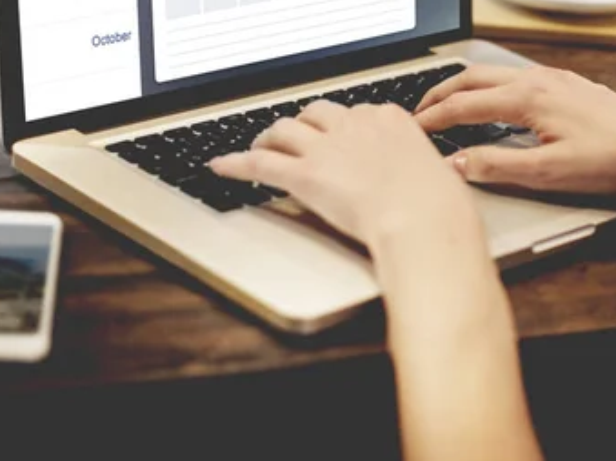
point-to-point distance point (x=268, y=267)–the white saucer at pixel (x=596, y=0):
42 centimeters
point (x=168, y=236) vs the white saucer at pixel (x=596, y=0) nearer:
Point (x=168, y=236)
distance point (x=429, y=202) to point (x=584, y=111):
14 centimeters
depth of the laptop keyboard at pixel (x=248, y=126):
111 centimeters
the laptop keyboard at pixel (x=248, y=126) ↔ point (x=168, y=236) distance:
12 centimeters
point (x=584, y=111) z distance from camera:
108 centimeters
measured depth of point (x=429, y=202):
98 centimeters
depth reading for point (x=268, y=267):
98 centimeters
